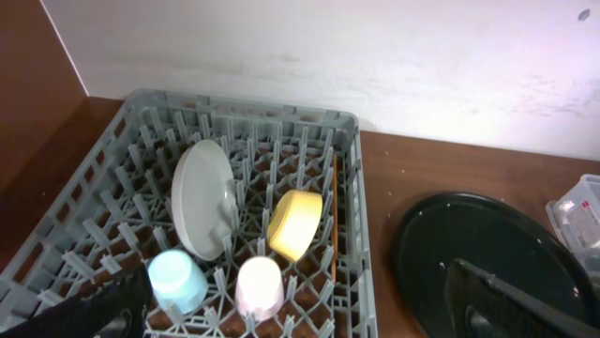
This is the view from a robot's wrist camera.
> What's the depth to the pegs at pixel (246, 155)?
About 66.9 centimeters.
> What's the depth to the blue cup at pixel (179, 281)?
About 39.6 centimeters.
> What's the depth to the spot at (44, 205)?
About 56.3 centimeters.
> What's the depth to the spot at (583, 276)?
About 55.1 centimeters.
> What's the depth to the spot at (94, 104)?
About 75.1 centimeters.
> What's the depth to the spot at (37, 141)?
About 63.5 centimeters.
